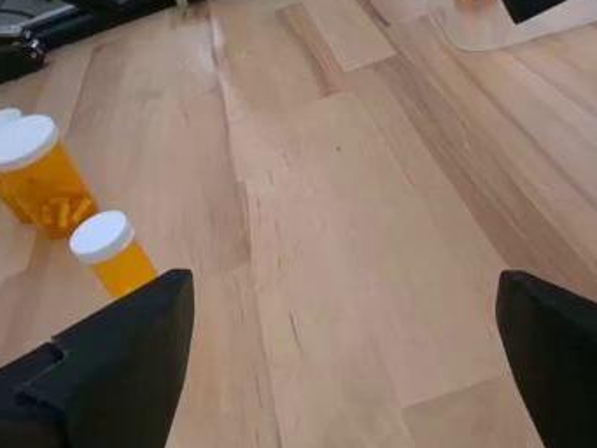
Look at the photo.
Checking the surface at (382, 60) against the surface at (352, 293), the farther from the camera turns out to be the surface at (382, 60).
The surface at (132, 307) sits 0.087 meters from the camera.
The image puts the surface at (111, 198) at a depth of 0.379 meters.
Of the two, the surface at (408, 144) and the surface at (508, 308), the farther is the surface at (408, 144).
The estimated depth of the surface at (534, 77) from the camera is 0.342 meters.
